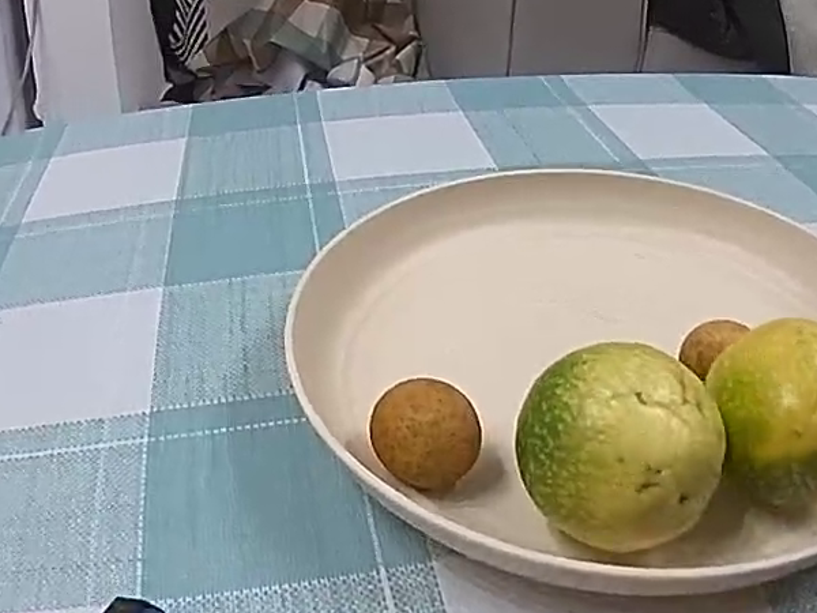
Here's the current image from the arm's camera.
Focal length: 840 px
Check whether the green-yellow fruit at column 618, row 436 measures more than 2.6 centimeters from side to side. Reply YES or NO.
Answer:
YES.
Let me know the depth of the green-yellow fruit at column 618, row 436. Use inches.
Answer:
8.4 inches.
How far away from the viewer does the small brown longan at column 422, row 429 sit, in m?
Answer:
0.246 meters.
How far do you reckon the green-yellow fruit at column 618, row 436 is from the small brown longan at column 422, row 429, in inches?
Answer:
2.5 inches.
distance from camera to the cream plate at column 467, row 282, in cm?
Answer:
35.3 centimeters.
